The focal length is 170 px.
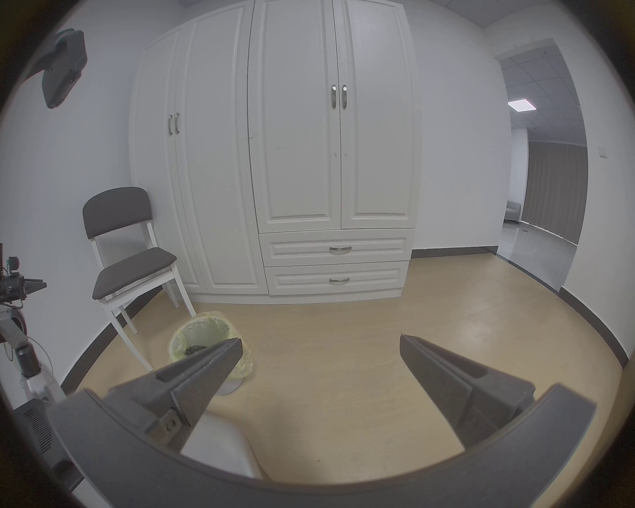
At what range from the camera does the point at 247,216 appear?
768mm

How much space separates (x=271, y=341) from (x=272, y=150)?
859 mm

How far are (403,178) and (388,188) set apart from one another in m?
0.092

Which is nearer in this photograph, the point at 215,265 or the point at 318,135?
the point at 318,135

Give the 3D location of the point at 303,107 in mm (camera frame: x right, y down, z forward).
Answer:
(-58, -618, 583)

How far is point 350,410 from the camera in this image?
44.8cm

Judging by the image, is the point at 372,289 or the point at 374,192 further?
the point at 372,289

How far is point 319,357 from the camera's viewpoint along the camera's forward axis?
66.3cm

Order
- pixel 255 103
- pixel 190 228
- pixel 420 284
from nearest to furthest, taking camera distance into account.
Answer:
1. pixel 255 103
2. pixel 190 228
3. pixel 420 284

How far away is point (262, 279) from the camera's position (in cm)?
90.8

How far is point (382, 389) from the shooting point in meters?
0.506

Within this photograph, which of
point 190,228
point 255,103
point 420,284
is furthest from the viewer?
point 420,284

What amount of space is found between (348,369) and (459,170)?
1739mm

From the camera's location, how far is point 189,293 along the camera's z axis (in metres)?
0.949

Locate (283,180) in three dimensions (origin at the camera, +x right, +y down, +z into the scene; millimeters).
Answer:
(-148, -325, 710)

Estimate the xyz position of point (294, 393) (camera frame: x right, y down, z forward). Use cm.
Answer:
(-8.5, 50.0, 51.4)

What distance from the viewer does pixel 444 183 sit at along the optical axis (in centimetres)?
120.4

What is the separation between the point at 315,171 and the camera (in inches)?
27.56

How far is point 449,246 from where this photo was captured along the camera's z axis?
1.445 meters

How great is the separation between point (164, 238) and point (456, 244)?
2.380m

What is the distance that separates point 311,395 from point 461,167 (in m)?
1.919

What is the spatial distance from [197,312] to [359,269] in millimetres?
997
